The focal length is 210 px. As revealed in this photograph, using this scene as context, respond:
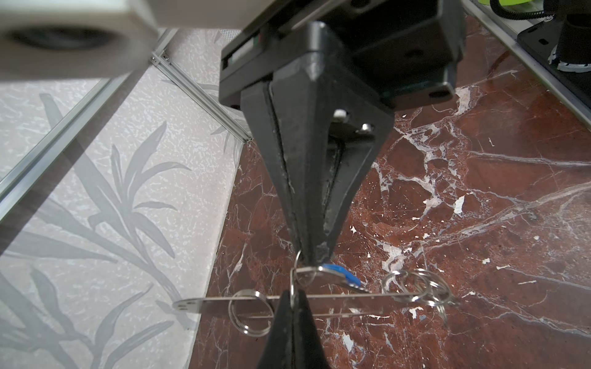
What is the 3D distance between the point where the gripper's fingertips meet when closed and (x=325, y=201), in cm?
4.8

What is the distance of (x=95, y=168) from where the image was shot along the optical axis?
1.466 ft

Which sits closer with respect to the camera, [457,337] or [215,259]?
[457,337]

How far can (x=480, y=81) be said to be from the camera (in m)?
0.363

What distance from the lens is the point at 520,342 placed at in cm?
21.0

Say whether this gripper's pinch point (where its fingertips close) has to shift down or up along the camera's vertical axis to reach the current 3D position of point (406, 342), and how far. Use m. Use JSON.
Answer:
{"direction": "down", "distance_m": 0.136}

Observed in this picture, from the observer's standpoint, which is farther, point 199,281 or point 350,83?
point 199,281

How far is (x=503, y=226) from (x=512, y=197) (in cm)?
3.9

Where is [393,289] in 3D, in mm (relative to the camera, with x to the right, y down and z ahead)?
(141, 142, 296)

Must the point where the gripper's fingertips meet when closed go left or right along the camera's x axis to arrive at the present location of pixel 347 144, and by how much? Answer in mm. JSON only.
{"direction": "right", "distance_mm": 29}

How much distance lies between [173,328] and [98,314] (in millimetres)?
152

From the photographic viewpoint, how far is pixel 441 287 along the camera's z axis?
0.850 ft

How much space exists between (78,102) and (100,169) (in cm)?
14.4

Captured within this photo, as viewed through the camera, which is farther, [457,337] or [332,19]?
[457,337]

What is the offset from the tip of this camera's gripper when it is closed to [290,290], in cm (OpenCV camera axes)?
(-0.1, -0.7, -0.3)

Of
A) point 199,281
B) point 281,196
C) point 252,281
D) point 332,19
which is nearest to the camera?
point 332,19

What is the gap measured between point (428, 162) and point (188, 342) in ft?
2.076

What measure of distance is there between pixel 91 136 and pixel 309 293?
555 mm

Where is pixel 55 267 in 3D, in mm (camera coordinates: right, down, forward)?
(-421, 137, 364)

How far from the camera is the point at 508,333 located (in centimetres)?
21.7

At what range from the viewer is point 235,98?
103mm

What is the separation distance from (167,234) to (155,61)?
0.473 meters

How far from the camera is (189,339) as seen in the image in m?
0.497

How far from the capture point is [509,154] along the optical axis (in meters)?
0.290

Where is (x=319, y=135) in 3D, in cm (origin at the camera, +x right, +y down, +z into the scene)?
(0.9, -1.6, 7.6)

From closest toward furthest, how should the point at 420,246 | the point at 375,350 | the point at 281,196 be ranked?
the point at 281,196
the point at 375,350
the point at 420,246

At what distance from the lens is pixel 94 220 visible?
0.423 meters
